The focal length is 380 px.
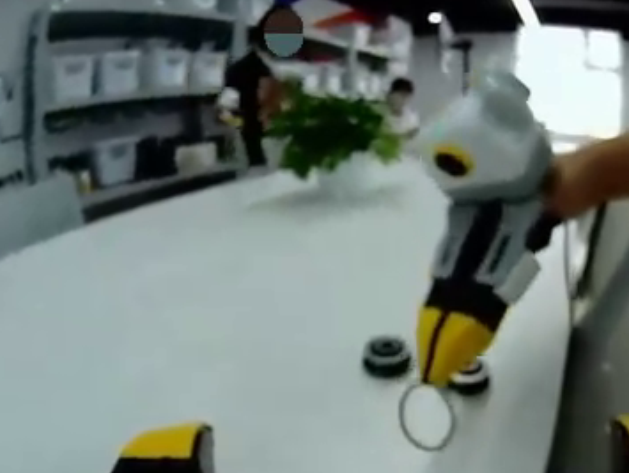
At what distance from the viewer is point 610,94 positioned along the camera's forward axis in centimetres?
356.9

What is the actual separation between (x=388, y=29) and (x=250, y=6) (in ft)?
7.382

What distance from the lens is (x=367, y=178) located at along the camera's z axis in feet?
3.307

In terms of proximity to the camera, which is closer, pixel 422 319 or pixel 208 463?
pixel 208 463

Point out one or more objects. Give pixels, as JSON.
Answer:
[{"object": "ring", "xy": [427, 417]}]

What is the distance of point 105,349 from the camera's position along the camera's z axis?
0.377m

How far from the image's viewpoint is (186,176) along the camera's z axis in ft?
7.972

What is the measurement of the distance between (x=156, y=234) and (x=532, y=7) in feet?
16.935

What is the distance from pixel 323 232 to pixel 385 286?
0.264 metres

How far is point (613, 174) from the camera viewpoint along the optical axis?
0.230 metres

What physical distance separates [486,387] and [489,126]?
21.1 cm

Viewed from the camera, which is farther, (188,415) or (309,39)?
(309,39)

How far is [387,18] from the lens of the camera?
13.356 ft

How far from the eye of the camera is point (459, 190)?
0.234m

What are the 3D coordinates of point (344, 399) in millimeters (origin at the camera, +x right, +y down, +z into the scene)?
(20, 133, 287)

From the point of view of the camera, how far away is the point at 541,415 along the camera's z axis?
22.8 centimetres

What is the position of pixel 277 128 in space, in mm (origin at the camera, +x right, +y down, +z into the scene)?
(-105, -280, 958)

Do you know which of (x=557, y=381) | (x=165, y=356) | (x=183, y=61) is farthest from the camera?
(x=183, y=61)
